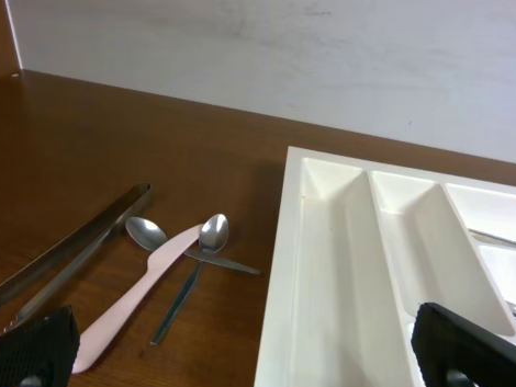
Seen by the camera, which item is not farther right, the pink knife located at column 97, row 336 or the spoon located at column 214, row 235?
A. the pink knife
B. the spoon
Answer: A
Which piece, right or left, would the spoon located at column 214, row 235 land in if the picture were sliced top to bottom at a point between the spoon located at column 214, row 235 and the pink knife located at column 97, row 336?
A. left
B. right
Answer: B
